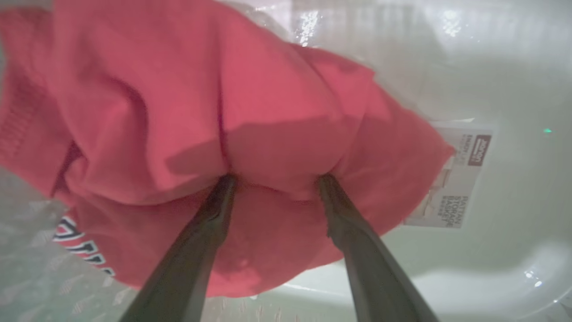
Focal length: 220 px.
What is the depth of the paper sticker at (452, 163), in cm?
12.5
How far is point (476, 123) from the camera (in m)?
0.109
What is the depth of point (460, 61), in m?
0.099
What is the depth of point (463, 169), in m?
0.117
